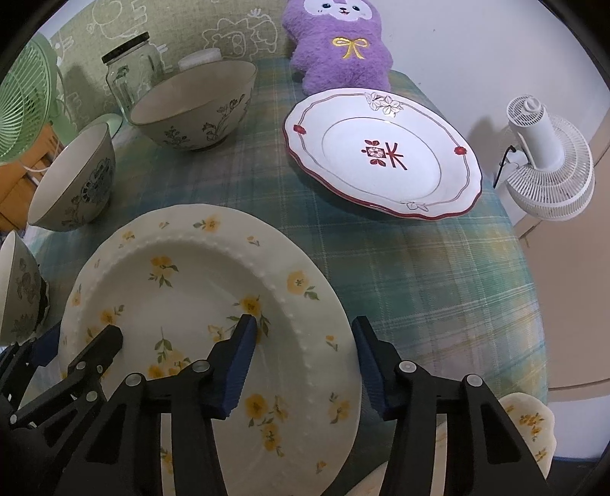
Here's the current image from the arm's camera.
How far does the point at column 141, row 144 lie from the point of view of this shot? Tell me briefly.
The distance between the lens and the point at column 141, row 144 is 22.4 cm.
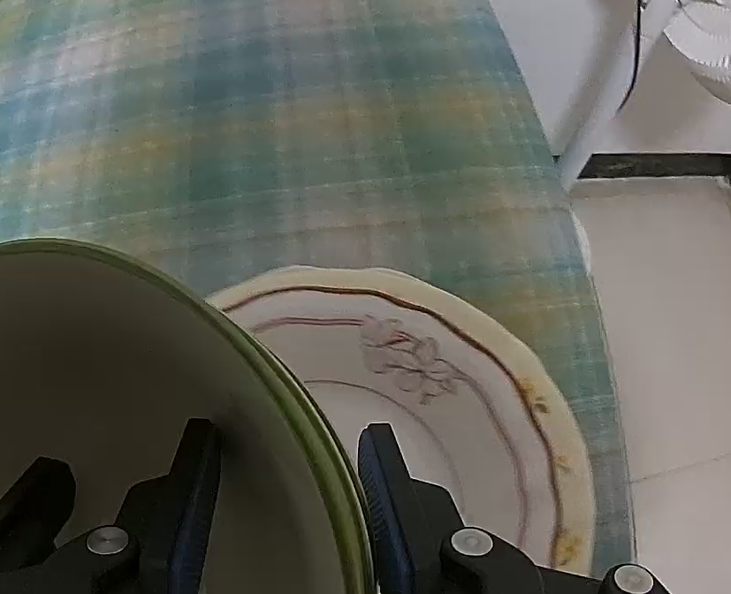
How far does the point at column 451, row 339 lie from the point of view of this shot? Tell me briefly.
The distance between the lens and the point at column 451, row 339 is 20.3 cm.
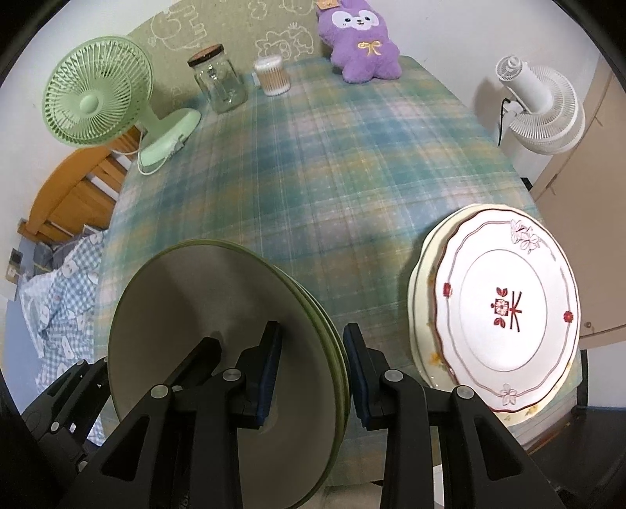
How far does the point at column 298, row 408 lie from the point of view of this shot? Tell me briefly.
The distance between the lens and the point at column 298, row 408 is 11.3 cm.
